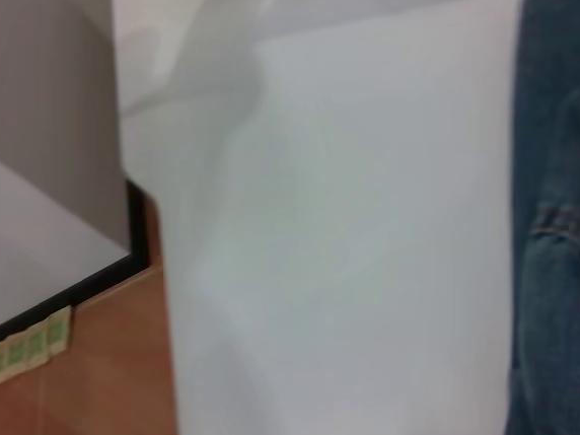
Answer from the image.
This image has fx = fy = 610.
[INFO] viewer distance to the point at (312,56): 398 millimetres
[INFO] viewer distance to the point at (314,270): 318 millimetres
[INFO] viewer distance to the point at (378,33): 383 millimetres
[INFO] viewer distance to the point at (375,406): 272 millimetres
